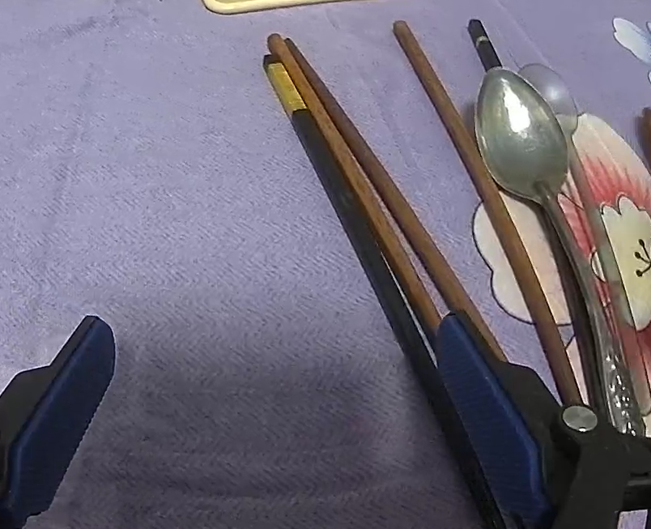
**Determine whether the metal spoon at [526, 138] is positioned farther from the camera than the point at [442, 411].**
yes

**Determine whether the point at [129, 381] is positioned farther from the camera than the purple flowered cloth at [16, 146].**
no

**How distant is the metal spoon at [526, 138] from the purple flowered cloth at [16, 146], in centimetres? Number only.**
20.2

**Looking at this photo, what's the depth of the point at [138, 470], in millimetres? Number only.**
116

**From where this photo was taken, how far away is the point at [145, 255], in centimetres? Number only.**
15.1

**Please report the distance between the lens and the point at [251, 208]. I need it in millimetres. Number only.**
167

